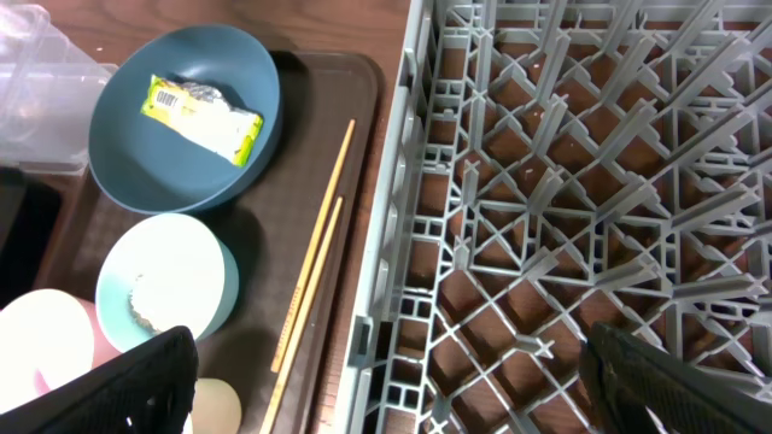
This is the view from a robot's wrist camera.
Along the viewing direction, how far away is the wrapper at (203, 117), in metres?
Maybe 0.381 m.
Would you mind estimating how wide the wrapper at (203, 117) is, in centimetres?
5.9 cm, roughly.
